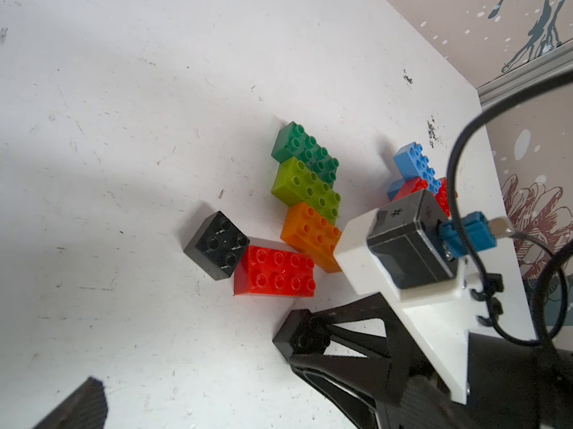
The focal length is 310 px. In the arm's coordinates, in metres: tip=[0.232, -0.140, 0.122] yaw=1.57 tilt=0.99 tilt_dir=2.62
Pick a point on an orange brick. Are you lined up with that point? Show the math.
Orange brick: pixel (311, 235)
Where the gripper would land if lowered vertically: (138, 365)
Offset right in the picture ~ 0.124 m
Offset up in the picture ~ 0.088 m
Picture right, in the arm's axes = (cos(yaw), sin(yaw)) = (cos(1.57), sin(1.57)) = (0.001, 1.000)
Picture up, in the arm's axes = (-sin(yaw), cos(yaw)) = (-1.000, 0.001)
Move = offset right * picture right + offset up * picture up = 0.124 * (0.001, 1.000) + 0.088 * (-1.000, 0.001) = (-0.088, 0.124) m
New position = tip + move = (0.232, -0.140) + (-0.088, 0.124) = (0.144, -0.016) m
Distance to move = sqrt((-0.088)**2 + 0.124**2) = 0.152 m
Lined up (within 0.02 m)? 0.152 >= 0.02, so no
